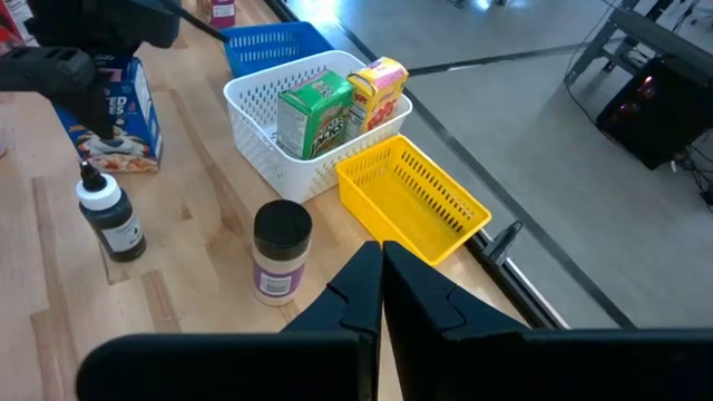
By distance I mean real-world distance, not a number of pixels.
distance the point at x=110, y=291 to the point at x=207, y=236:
4 in.
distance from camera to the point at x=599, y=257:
63 in.
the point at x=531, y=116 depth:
86 in.
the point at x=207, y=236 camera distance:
15 in.
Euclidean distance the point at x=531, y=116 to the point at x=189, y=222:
89 in.
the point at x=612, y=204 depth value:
72 in.
